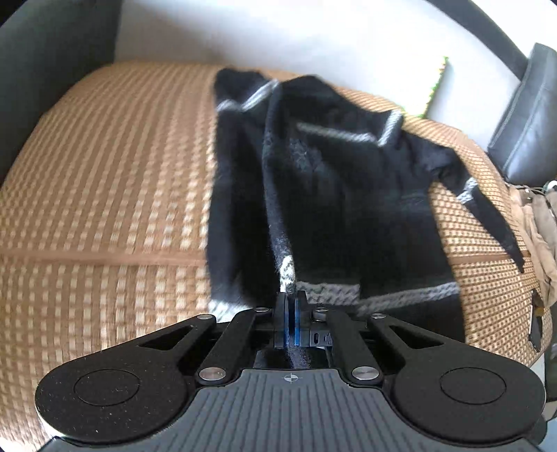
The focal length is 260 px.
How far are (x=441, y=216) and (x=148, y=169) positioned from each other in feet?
1.248

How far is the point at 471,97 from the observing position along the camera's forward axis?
544 millimetres

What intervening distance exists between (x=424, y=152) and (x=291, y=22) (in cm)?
36.8

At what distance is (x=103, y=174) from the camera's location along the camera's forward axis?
0.716 ft

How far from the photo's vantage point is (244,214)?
0.226 m

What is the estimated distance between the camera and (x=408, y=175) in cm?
33.8

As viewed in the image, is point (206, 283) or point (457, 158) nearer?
point (206, 283)

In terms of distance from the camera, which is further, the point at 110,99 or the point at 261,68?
the point at 261,68

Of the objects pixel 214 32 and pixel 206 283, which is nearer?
pixel 206 283

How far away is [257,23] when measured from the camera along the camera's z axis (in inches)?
15.17

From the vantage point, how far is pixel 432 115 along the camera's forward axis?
60.1cm

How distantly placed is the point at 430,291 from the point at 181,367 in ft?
0.915

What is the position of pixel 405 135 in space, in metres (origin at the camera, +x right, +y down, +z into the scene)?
(0.217, -0.177, 0.403)

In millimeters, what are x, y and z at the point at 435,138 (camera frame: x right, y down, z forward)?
(327, -206, 463)

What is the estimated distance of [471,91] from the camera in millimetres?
530

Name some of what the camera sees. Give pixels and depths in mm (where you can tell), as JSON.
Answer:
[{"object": "sweater", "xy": [347, 195]}, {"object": "woven mat", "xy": [104, 181], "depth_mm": 216}, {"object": "dark cushion", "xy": [525, 118]}]

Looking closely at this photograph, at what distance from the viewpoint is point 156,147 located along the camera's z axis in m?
0.252

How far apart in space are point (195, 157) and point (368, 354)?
0.840 ft
